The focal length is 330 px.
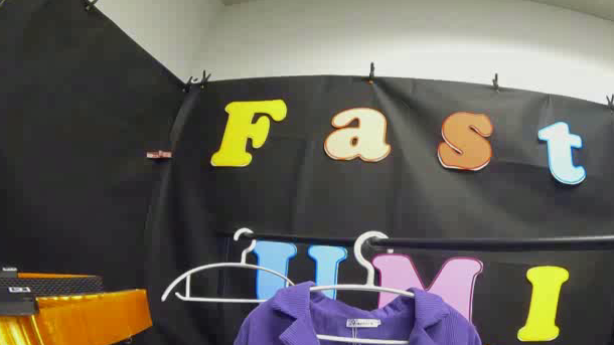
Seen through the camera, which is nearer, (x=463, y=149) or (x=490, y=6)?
(x=463, y=149)

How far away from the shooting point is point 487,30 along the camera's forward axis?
1532 mm

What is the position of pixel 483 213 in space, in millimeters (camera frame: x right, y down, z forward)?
(552, 142, 892)

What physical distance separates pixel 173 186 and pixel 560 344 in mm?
1521

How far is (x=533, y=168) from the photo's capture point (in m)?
0.892

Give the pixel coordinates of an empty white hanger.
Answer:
[223, 283]

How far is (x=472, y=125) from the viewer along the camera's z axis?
1016mm

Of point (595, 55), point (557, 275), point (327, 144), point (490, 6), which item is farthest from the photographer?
point (490, 6)

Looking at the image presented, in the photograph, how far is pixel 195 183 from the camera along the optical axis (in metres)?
1.192

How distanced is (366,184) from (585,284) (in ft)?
2.758

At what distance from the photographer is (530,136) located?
94.2 centimetres

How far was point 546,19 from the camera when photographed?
1499 mm

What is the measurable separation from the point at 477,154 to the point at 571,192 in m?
0.377

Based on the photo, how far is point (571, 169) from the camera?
842mm

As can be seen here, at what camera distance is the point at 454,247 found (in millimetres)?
362

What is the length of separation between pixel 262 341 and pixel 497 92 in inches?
47.84

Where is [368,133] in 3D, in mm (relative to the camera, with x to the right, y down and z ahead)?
(212, -158, 1106)

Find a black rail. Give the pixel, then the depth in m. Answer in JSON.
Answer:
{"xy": [546, 242], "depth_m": 0.265}

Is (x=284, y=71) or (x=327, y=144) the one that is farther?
(x=284, y=71)
